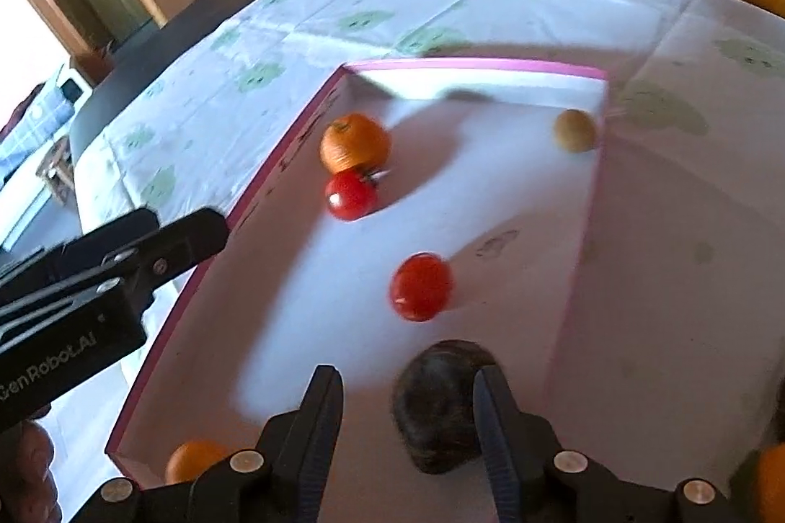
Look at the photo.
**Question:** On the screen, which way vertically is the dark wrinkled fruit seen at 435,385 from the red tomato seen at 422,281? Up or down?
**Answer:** down

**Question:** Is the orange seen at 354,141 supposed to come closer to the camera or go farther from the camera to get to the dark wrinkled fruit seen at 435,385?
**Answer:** closer

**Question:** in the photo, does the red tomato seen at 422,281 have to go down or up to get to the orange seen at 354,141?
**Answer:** up

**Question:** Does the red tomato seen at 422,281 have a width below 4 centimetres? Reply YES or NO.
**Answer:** YES

